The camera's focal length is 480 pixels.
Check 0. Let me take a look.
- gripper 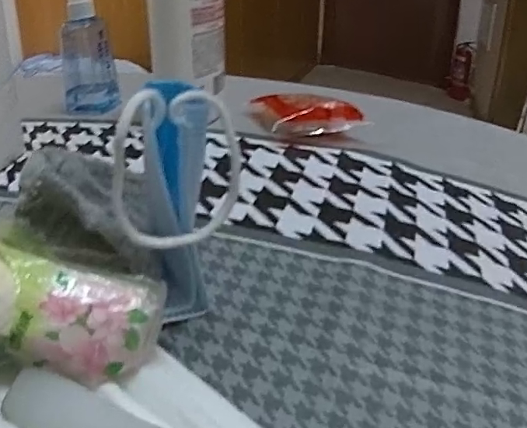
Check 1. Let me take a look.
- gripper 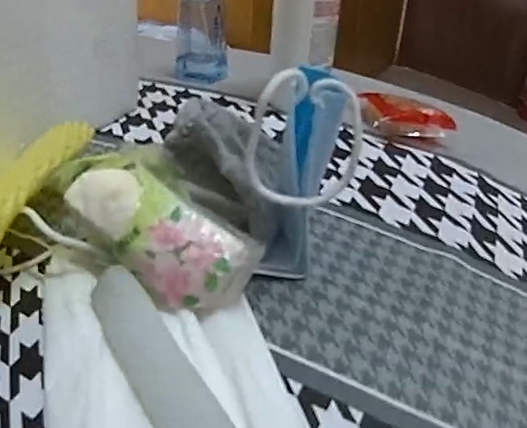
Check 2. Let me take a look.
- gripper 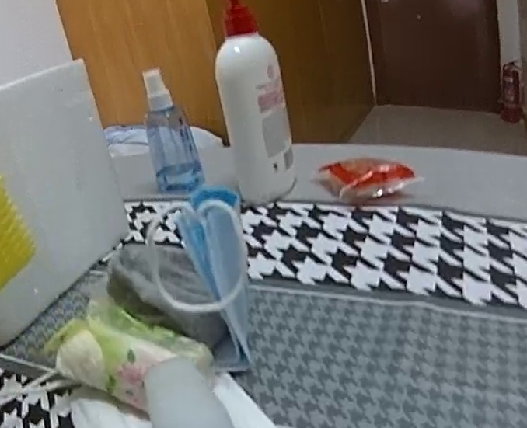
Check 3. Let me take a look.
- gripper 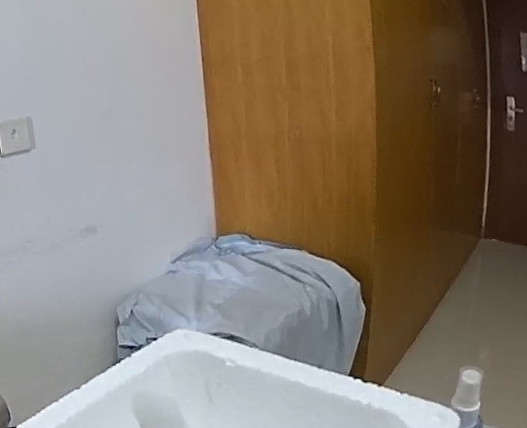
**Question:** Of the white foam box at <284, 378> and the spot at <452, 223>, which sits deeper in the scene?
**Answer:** the spot at <452, 223>

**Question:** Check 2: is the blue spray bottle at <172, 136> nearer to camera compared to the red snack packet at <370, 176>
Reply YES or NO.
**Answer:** NO

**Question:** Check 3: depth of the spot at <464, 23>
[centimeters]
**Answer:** roughly 243.4 cm

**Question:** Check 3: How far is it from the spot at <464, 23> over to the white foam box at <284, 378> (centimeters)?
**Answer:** roughly 276.9 cm

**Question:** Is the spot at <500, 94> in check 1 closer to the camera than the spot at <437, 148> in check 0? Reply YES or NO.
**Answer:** NO

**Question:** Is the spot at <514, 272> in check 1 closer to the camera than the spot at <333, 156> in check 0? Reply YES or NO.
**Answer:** YES

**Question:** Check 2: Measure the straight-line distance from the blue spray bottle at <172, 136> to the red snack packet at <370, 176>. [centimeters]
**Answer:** roughly 19.6 cm

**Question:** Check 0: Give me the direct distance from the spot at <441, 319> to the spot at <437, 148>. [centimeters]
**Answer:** roughly 20.3 cm

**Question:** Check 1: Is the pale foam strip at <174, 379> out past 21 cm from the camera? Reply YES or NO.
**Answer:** NO

